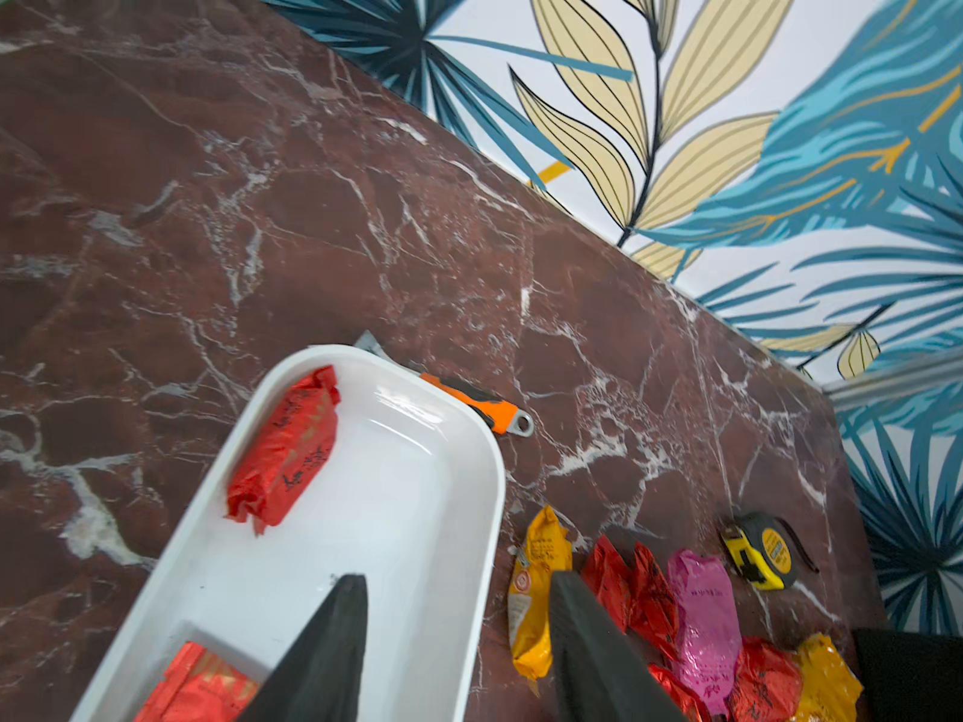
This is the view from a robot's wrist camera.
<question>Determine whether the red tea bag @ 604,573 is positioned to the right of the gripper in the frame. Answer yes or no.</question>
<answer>Yes.</answer>
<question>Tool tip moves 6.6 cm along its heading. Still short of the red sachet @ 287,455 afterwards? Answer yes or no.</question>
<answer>Yes.</answer>
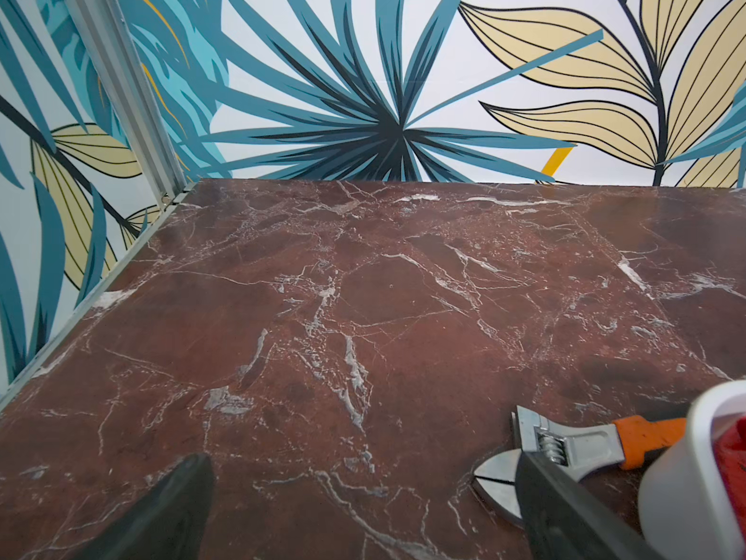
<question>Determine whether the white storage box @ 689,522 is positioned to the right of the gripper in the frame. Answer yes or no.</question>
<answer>Yes.</answer>
